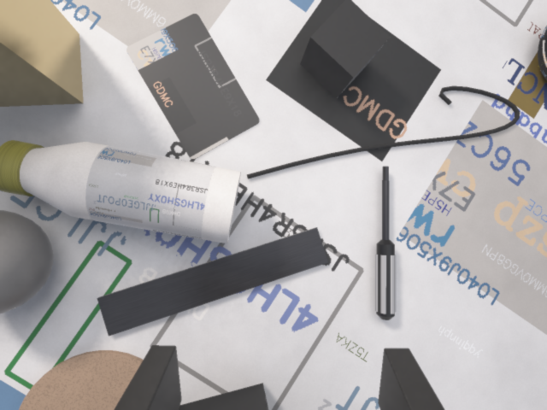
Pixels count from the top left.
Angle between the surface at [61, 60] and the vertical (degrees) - 0°
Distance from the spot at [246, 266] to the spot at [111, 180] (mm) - 96 mm
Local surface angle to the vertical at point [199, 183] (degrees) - 66°
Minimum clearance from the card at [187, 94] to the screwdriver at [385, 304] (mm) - 89 mm
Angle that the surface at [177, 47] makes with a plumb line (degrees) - 90°
